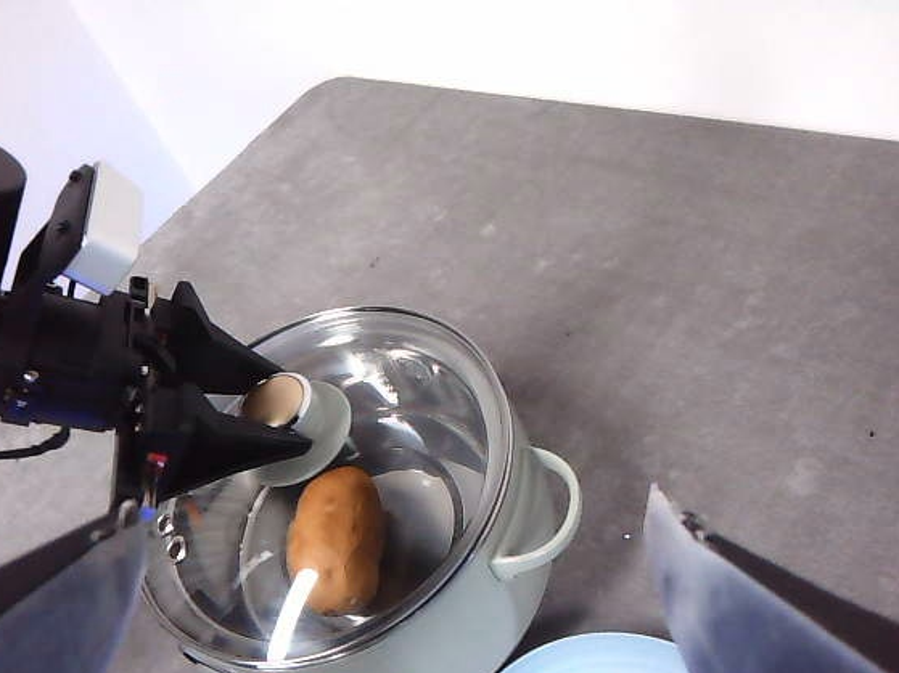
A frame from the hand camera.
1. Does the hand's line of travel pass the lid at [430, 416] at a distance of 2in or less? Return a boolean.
False
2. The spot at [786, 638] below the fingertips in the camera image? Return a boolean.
True
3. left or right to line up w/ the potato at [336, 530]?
Left
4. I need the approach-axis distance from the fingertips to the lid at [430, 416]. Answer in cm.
34.8cm
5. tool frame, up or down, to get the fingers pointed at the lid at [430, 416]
Down
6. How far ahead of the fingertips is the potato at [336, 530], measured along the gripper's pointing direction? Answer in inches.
10.2in
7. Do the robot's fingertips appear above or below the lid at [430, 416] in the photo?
Below
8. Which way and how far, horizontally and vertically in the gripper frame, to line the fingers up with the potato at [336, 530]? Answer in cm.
Left by 3.8cm, down by 16.8cm
